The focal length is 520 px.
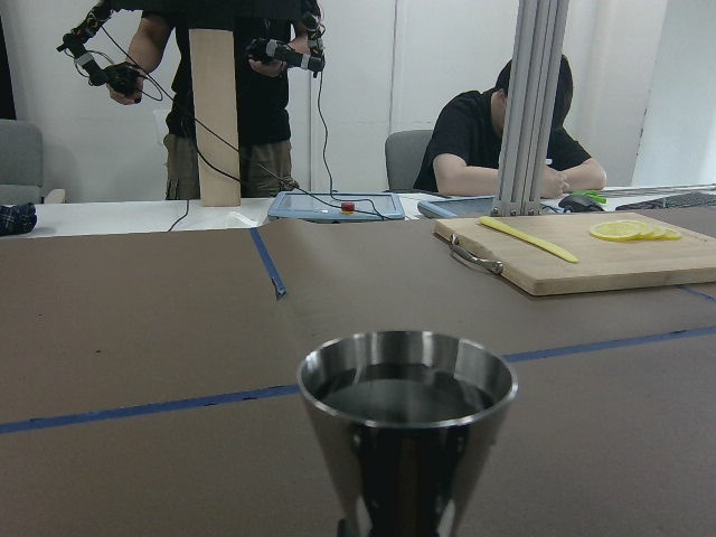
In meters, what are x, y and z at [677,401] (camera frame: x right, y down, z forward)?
(0.206, 0.084, 0.335)

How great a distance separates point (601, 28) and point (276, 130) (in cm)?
182.8

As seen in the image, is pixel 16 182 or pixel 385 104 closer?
pixel 16 182

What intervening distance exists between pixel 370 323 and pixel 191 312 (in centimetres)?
15.1

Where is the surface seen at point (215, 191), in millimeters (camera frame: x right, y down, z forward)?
(-345, -192, 1252)

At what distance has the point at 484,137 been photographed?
1.577 meters

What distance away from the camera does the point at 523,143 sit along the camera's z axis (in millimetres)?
747

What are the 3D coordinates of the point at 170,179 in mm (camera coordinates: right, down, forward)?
(-582, -285, 1610)

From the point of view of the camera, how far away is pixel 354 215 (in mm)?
1090

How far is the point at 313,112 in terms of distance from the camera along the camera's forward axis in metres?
2.542

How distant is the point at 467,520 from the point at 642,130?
2.592 metres

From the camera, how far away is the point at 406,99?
2665 millimetres

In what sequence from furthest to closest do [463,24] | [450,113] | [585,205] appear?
[463,24] → [450,113] → [585,205]

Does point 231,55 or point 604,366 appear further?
point 231,55

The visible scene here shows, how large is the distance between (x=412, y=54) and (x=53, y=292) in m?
2.457

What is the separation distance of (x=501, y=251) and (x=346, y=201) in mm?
676

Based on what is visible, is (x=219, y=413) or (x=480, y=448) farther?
(x=219, y=413)

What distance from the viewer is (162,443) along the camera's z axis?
0.281 metres

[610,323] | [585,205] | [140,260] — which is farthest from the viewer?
[585,205]

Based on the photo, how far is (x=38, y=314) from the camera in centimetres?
42.7

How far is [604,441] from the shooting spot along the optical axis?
295mm

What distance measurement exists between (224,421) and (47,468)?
9.0 centimetres

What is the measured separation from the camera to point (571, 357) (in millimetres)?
386
